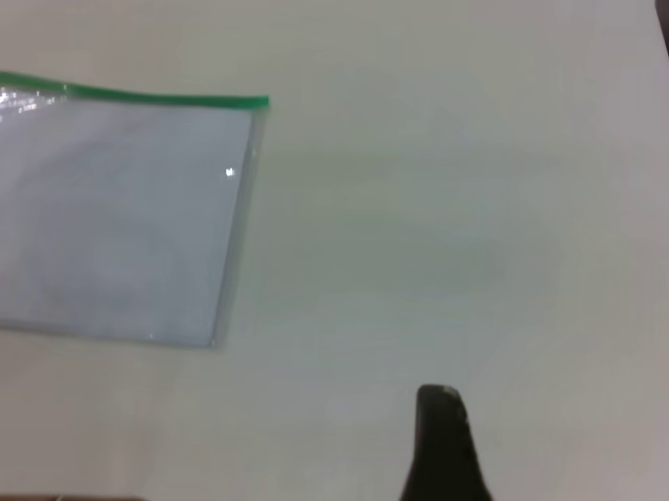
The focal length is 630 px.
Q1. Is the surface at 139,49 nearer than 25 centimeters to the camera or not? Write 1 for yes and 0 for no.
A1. 0

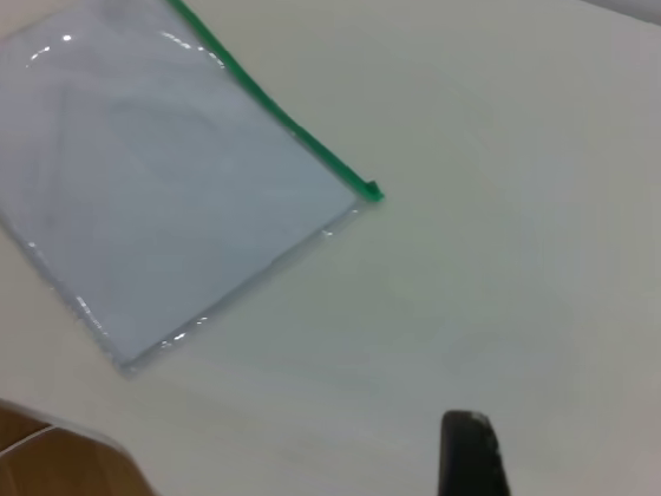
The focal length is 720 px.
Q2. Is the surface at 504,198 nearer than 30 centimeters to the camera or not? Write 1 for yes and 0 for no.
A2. 0

